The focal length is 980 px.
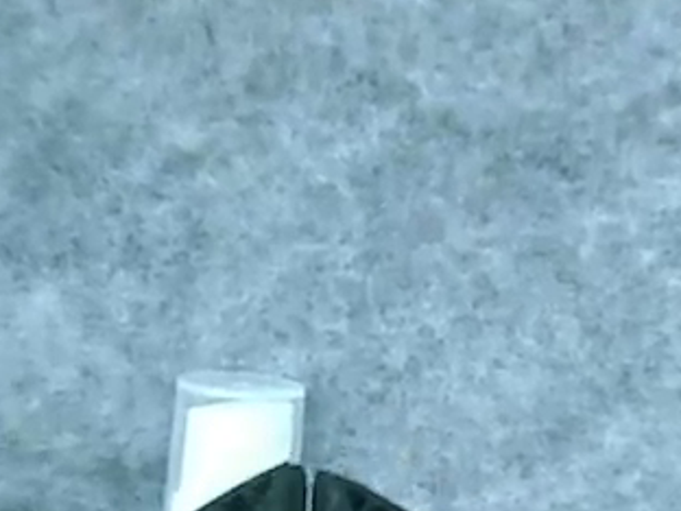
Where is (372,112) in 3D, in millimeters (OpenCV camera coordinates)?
(4, -19, 133)

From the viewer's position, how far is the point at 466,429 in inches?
5.33

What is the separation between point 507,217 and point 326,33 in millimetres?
34

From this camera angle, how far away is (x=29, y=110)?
0.457 ft

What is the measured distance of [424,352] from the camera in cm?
13.5

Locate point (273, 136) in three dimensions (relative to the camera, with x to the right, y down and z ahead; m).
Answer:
(-0.009, -0.016, 0.135)

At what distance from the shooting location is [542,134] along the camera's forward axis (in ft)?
0.429

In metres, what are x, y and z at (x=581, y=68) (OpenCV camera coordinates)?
(0.032, -0.024, 0.129)

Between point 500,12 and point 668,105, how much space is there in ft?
0.082

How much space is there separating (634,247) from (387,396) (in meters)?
0.039

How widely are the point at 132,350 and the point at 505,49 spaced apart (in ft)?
0.217

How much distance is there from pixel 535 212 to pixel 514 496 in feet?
0.130

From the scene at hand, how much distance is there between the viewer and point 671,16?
0.418ft

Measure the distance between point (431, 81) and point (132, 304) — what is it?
52 millimetres

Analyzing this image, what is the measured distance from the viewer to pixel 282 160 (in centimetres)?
13.5

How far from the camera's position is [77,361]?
0.141m

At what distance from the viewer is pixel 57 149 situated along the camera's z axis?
13.9 cm

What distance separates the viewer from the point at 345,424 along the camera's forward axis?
0.451 ft
